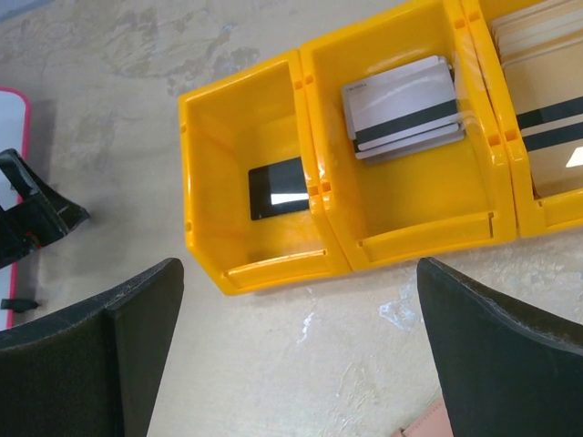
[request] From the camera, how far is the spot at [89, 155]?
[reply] It's roughly 519 mm from the lens.
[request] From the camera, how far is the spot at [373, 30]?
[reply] It's roughly 300 mm from the lens.
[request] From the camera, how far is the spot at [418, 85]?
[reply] It's roughly 327 mm from the lens.
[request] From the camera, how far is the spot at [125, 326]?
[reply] It's roughly 101 mm from the lens.
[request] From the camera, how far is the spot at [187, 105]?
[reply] It's roughly 352 mm from the lens.
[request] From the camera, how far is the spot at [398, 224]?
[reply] It's roughly 330 mm from the lens.
